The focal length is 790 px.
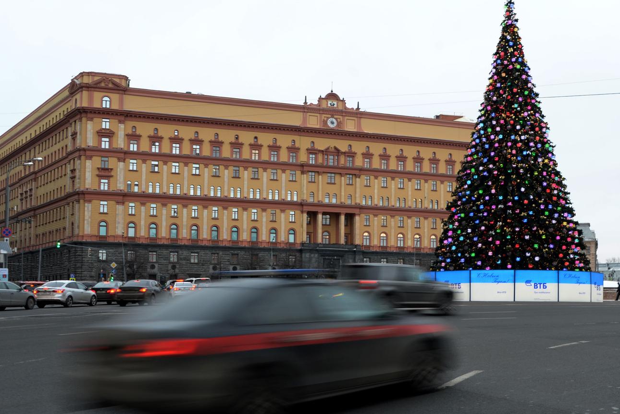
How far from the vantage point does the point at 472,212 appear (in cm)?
4557

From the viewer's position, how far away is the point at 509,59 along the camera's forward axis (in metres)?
45.1

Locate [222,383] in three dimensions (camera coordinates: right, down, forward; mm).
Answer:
(-785, 1577, 7074)

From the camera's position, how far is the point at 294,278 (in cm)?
851

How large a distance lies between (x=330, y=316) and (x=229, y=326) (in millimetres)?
1392

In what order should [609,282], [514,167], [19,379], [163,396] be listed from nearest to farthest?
1. [163,396]
2. [19,379]
3. [514,167]
4. [609,282]

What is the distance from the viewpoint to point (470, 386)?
10.1 m

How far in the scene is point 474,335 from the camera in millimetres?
17797

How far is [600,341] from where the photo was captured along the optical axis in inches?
668

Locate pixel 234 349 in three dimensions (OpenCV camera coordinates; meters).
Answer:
(-0.69, 1.31, 7.26)

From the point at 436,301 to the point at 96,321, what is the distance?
1048cm

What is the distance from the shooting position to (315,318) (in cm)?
823

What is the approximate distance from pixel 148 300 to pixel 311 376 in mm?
37716

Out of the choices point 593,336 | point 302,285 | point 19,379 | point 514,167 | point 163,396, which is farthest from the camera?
point 514,167

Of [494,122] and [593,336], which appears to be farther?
[494,122]

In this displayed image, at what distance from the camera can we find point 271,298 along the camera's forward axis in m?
7.99

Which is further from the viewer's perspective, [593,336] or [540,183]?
[540,183]

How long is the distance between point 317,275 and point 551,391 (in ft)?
10.6

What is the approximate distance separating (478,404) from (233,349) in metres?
3.22

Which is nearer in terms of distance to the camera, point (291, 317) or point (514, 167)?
point (291, 317)

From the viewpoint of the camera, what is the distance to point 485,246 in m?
45.6

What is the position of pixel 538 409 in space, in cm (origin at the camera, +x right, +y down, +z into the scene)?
(248, 219, 862)

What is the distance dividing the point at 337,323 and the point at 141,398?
7.64 ft
